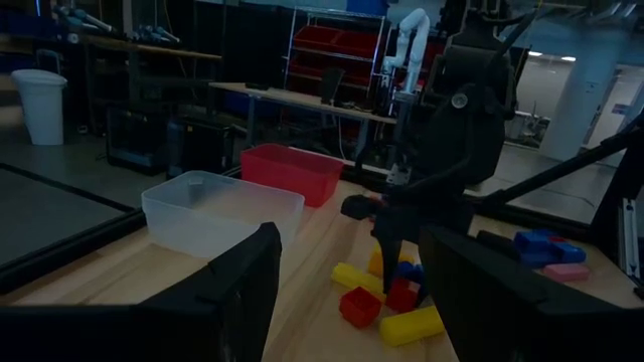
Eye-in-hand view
Input: If the aim is to nudge the small red plastic cube at (360, 305) so it ends up further from the small red block at (565, 273), should the gripper contact the small red plastic cube at (360, 305) on its right or left side from the camera's perspective?
Output: right
Input: In a nearest-first ordering of the small red plastic cube at (360, 305) and the small red block at (565, 273) by distance from the camera, would placing the small red block at (565, 273) second be correct or wrong?
Output: correct
Input: For a vector drawn from the small red plastic cube at (360, 305) to the small red block at (565, 273) in image coordinates, does its horizontal component point left or right?
Output: right
